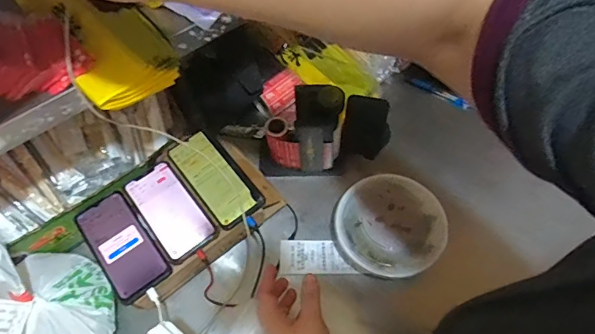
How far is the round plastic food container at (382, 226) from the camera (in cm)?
69.2
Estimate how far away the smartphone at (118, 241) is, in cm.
62.6
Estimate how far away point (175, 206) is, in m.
0.646
